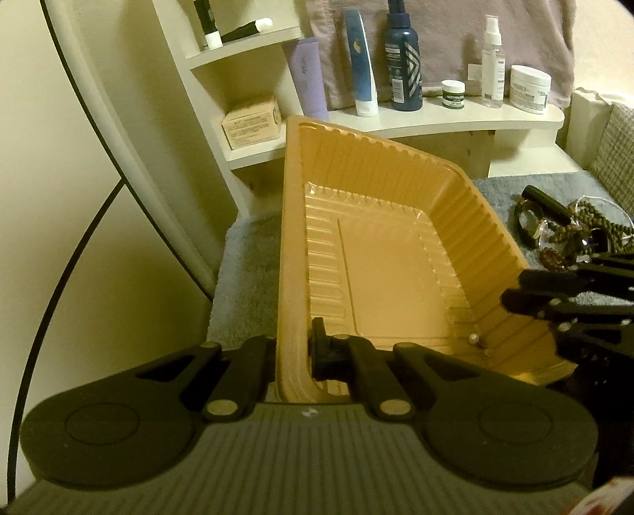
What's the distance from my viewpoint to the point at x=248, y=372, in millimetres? Looks like 73 mm.
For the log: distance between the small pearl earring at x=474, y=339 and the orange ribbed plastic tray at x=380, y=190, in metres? Somewhere around 0.188 m.
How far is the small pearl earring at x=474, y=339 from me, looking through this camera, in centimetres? Approximately 21.7 cm.
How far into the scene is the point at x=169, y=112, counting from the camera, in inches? Roughly 14.3 in from the viewpoint.
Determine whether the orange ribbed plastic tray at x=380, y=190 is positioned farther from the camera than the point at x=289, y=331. Yep.
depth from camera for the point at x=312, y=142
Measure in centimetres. Maybe 28.2 cm.
